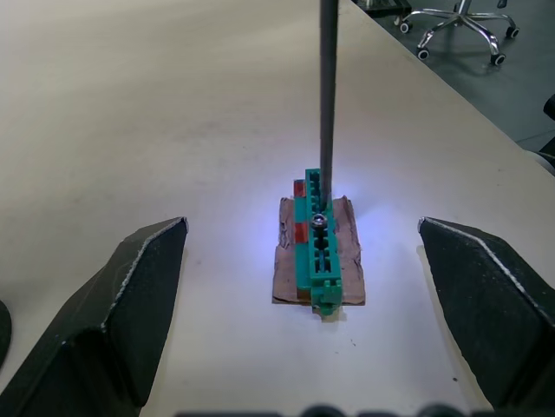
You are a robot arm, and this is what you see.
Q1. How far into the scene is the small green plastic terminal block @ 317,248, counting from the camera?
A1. The range from the camera to the small green plastic terminal block @ 317,248 is 10.2 cm.

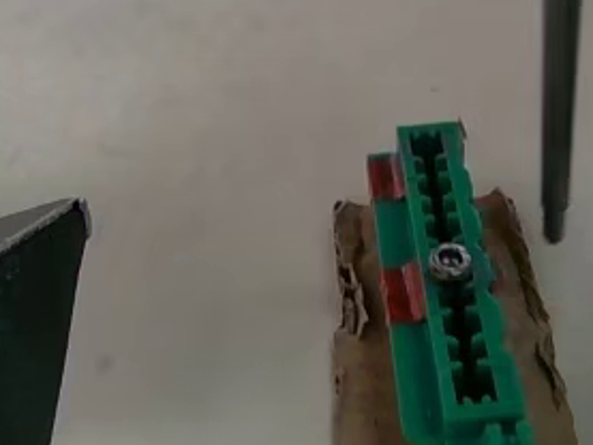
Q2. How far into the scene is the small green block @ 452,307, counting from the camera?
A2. The range from the camera to the small green block @ 452,307 is 10.3 cm.

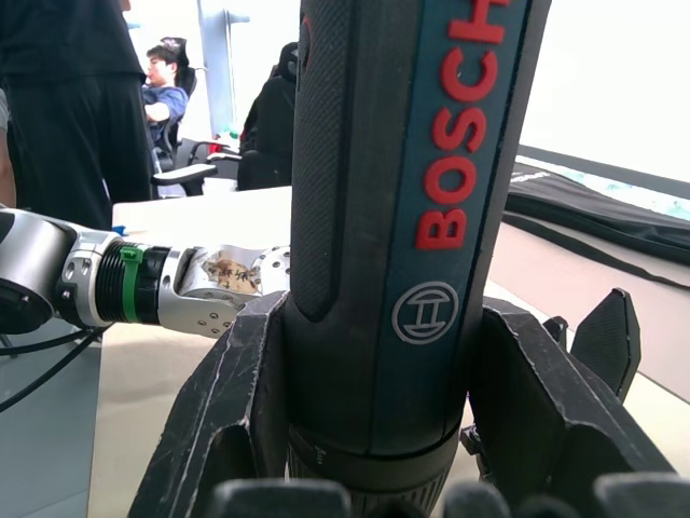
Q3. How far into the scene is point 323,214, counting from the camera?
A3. The range from the camera to point 323,214 is 6.3 cm.

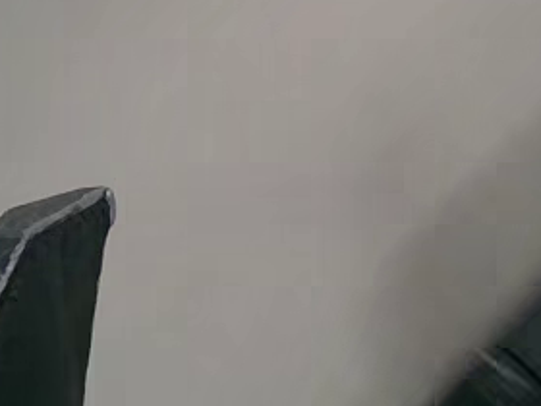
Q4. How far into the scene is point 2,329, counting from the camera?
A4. The range from the camera to point 2,329 is 7.1 cm.

